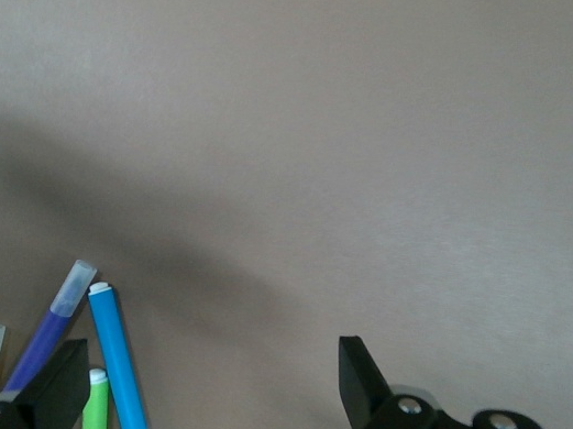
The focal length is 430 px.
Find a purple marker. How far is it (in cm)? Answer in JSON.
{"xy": [40, 348], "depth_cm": 27.0}
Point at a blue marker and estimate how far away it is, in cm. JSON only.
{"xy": [106, 316], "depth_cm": 26.6}
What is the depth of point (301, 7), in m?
0.282
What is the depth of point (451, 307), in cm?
25.5
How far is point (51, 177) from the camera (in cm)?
29.0
